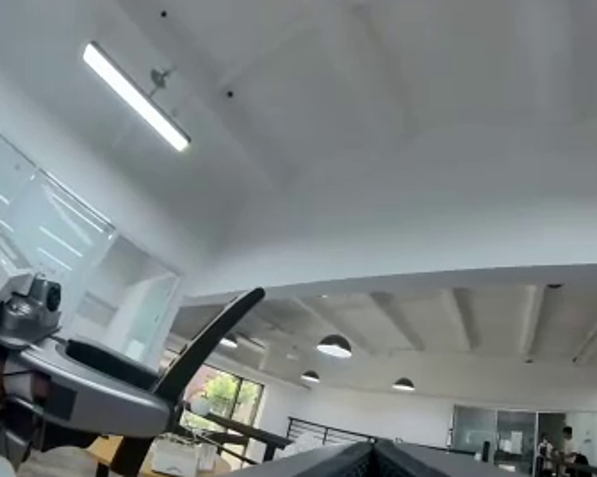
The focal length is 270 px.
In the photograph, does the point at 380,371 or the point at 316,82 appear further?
the point at 380,371

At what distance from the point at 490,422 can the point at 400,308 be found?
3817mm

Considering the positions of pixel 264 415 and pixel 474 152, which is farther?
pixel 264 415

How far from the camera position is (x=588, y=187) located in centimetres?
112.4

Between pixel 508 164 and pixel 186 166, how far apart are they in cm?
354.5

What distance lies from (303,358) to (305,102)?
652.5 cm

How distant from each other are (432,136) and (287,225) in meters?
1.68

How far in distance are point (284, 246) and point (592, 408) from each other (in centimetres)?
681.3

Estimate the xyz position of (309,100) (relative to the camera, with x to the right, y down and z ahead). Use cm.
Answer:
(5.7, -136.2, 267.6)

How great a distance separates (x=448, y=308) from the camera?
4192mm

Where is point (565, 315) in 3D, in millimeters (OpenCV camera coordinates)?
(4332, 1042, 2888)

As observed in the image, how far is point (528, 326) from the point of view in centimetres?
348.2

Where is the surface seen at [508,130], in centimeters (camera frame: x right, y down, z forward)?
(170.5, -105.2, 188.1)

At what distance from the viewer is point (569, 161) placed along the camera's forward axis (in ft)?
4.38

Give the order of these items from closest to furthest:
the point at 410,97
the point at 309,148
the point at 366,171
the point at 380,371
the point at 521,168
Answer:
the point at 521,168, the point at 410,97, the point at 366,171, the point at 309,148, the point at 380,371

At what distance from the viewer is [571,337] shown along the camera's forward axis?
3126mm

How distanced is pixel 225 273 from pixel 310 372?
5.33 m

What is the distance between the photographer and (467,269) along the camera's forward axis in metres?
1.33

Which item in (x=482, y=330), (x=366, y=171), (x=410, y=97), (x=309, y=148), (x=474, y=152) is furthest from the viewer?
(x=482, y=330)

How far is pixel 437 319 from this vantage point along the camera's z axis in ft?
15.41

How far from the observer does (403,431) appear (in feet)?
16.72

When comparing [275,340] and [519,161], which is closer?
[519,161]

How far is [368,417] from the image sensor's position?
5848mm
